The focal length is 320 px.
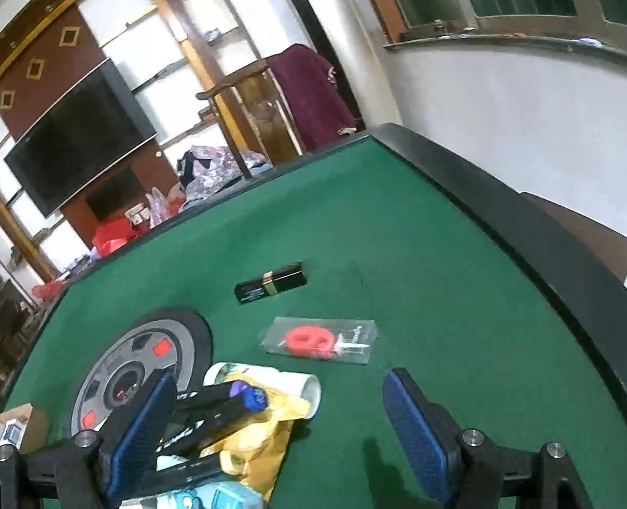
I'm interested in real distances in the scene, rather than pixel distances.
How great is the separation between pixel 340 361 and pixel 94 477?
192mm

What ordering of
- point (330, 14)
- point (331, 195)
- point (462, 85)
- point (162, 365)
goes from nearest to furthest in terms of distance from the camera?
point (162, 365), point (331, 195), point (462, 85), point (330, 14)

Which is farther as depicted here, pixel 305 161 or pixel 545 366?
pixel 305 161

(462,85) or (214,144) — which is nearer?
(462,85)

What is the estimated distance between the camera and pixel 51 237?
6.863ft

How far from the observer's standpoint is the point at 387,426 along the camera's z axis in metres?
0.174

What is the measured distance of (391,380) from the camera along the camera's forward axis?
10.4 cm

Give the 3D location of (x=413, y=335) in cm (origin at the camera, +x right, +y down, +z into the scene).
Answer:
(7.4, 5.7, 22.2)

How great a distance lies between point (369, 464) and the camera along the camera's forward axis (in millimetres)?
157

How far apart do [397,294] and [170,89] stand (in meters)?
2.129

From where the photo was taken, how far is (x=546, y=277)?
0.204m

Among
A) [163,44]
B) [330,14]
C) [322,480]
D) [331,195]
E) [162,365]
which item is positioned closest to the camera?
[322,480]

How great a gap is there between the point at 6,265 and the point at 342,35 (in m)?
3.280

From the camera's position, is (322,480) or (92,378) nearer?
(322,480)

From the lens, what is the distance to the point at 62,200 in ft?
6.134

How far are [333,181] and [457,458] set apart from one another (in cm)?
45.4

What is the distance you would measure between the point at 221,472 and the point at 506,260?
26.3 cm

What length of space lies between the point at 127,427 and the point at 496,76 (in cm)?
136.0

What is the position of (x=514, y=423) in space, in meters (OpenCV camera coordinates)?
(0.122, 0.093, 0.141)

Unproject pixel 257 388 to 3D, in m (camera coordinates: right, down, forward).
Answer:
(-0.029, 0.070, 0.157)

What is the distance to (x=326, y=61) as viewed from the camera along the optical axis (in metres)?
0.987

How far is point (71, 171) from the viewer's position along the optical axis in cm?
177.7

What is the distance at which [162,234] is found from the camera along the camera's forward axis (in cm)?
61.6
